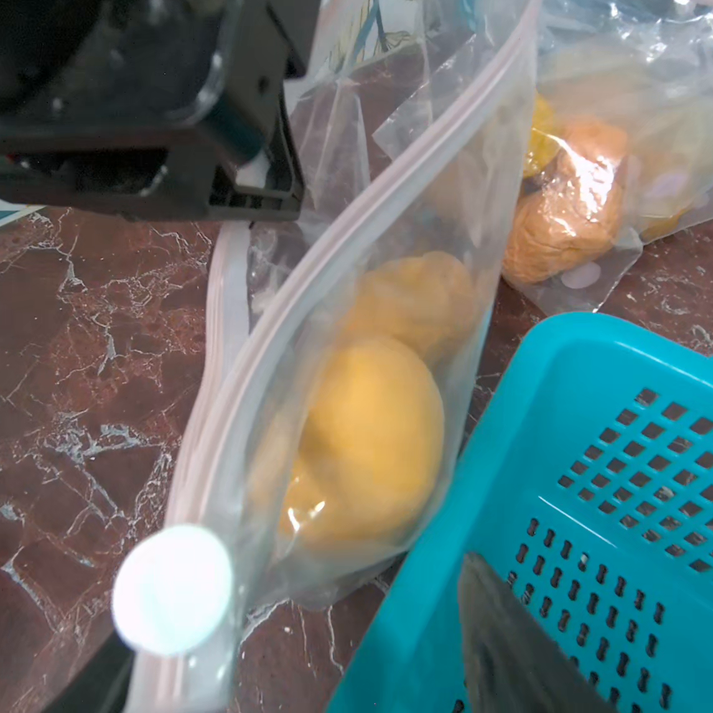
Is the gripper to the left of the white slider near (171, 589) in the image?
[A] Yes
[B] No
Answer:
B
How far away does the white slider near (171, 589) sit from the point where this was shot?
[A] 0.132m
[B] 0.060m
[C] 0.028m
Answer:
B
